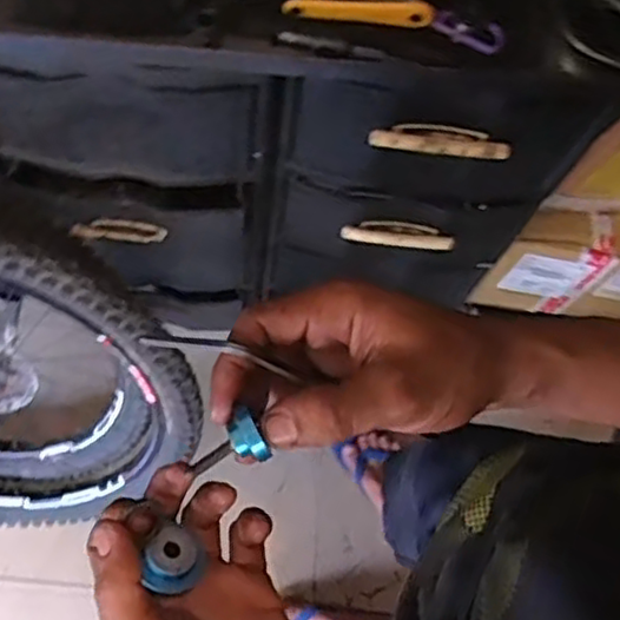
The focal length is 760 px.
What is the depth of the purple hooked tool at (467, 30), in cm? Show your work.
Edge pixels: (432, 20), (504, 44)
Physical span parallel to the image plane ≈ 6.9 cm
Span in the image = √((504 - 432)² + (44 - 20)²) = 76 px
Depth = focal length × physical span / span in the image = 760 × 6.9 / 76 = 69.0 cm
